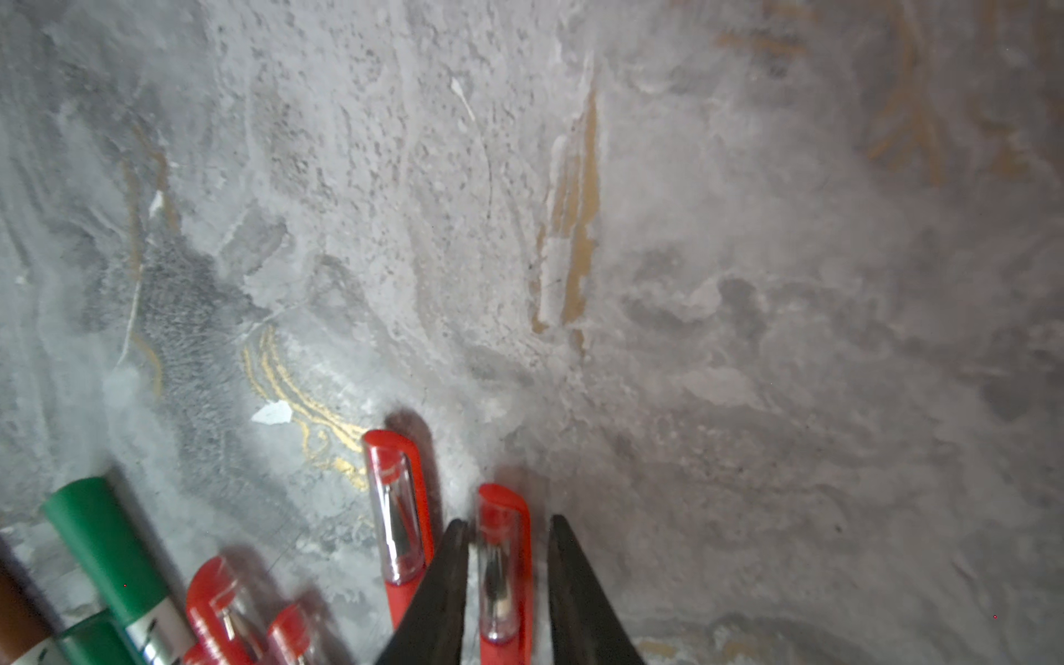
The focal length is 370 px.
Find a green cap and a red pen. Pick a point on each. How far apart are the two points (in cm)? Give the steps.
Green cap: at (83, 509), depth ~ 10.7 cm
Red pen: at (393, 458), depth ~ 9.3 cm
Difference across the image ~ 9.6 cm
Depth difference = 10.7 - 9.3 = 1.4 cm
Distance = sqrt(difference across the image**2 + depth difference**2) = sqrt(9.6**2 + 1.4**2) = 9.7 cm
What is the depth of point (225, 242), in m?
0.100
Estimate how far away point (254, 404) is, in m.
0.104
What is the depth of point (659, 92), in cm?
8.0
